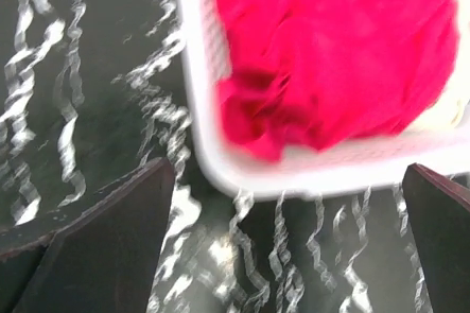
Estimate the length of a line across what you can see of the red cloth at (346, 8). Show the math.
Actual size ≈ 18.6 cm
Opposite edges: (221, 15), (454, 3)
Size in pixels = √((454 − 221)² + (15 − 3)²) = 233 px
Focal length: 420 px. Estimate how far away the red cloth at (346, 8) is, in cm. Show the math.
Depth = focal length × actual size / size in pixels = 420 × 18.6 / 233 = 33.5 cm
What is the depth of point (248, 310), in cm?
34.2
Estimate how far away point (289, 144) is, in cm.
31.2
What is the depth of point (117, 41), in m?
0.371
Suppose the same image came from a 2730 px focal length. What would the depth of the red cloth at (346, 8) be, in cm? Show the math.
Depth = focal length × actual size / size in pixels = 2730 × 18.6 / 233 = 217.9 cm
